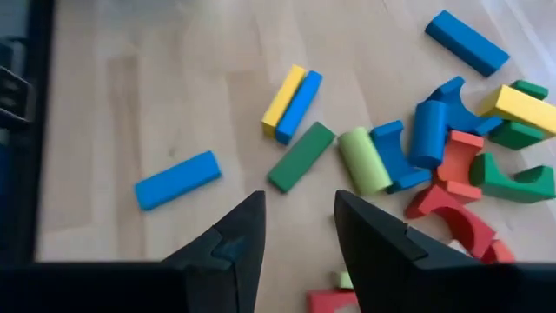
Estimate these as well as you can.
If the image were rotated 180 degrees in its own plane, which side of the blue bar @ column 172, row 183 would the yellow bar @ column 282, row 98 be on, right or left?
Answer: Left.
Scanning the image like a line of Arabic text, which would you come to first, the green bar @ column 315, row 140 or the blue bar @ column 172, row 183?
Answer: The green bar.
